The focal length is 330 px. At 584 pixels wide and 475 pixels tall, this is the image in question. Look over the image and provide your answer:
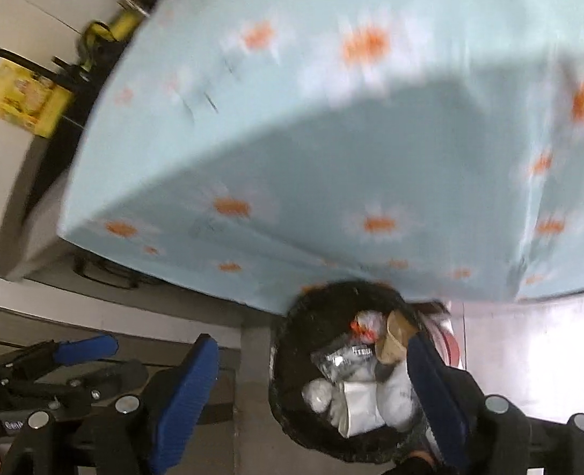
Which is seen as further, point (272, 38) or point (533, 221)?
point (533, 221)

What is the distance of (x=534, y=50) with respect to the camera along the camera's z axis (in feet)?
0.249

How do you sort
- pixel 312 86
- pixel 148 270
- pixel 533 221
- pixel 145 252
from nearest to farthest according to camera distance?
pixel 312 86 < pixel 533 221 < pixel 145 252 < pixel 148 270

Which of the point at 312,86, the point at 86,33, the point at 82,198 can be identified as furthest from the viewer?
the point at 86,33

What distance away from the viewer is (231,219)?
0.713 ft

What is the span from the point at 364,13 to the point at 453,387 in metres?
0.154

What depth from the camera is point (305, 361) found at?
0.492 meters

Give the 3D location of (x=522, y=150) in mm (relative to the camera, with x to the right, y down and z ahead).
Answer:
(102, -41, 118)

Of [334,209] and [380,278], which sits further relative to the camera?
[380,278]

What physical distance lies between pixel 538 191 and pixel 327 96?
0.423 feet

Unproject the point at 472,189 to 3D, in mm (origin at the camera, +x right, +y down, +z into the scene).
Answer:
(96, -27, 156)

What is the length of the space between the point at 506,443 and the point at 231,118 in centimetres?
16.1

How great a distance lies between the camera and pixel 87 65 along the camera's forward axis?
52.5cm

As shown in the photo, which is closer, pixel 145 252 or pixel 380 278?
pixel 145 252

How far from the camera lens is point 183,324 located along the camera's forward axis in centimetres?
95.2

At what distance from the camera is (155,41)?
0.981 feet

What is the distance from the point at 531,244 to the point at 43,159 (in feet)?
2.760

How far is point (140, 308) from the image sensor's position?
0.830 meters

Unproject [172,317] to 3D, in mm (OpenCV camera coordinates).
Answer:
(-360, 233, 918)

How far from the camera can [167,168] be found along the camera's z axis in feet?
0.547

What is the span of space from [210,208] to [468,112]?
0.152m

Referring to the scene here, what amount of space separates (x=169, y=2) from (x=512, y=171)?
0.474m

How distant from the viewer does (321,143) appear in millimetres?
135
